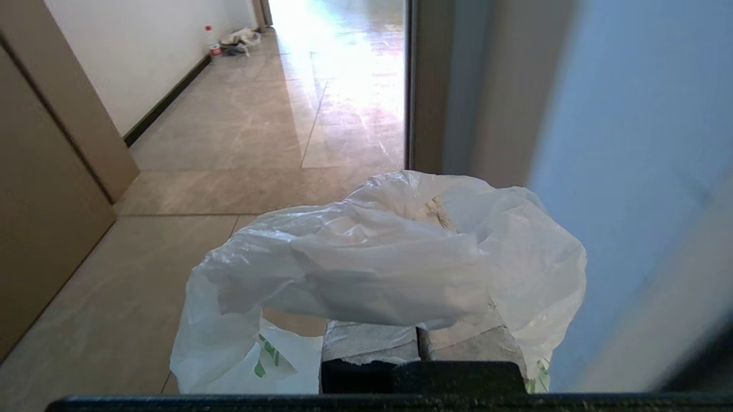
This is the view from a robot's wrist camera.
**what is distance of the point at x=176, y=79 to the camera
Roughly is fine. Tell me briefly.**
Somewhere near 190 centimeters.

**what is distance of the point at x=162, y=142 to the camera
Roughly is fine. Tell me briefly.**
Somewhere near 155 centimeters.

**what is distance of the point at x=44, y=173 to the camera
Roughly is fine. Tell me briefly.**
Somewhere near 95 centimeters.

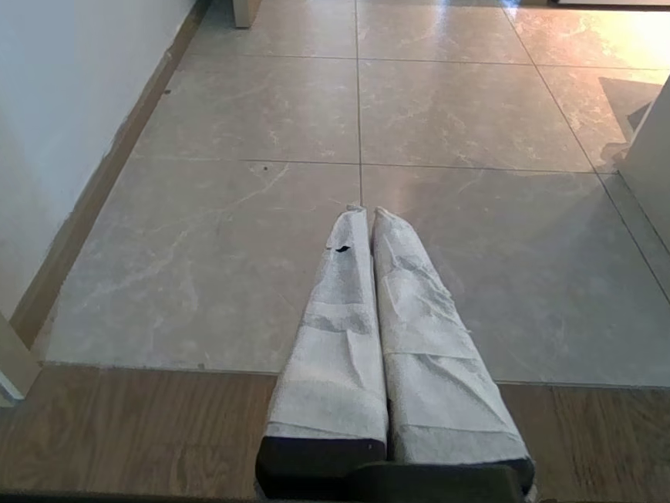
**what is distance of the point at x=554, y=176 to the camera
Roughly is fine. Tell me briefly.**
Somewhere near 128 centimeters.

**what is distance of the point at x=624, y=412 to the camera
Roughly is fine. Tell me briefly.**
Somewhere near 84 centimeters.

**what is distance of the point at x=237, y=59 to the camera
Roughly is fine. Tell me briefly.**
Somewhere near 168 centimeters.

